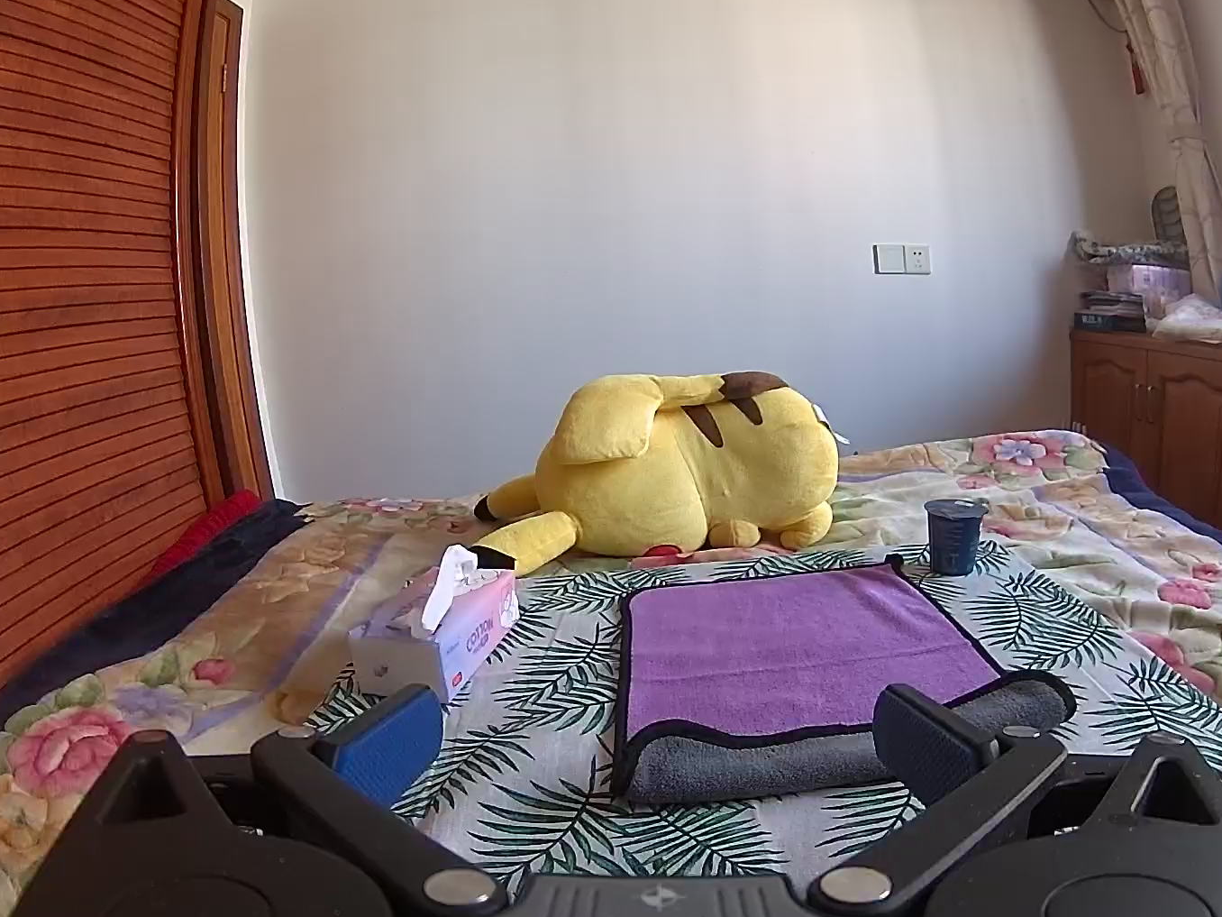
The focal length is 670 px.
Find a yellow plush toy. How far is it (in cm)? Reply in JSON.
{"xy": [648, 461], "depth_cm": 79.4}
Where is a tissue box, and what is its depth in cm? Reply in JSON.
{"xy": [393, 656], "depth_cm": 47.6}
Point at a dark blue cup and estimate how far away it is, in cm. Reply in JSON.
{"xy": [953, 522], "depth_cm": 62.6}
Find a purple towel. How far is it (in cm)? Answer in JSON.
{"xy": [758, 664], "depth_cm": 50.3}
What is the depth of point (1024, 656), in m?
0.47
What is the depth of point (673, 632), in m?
0.57
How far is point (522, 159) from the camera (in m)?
1.59
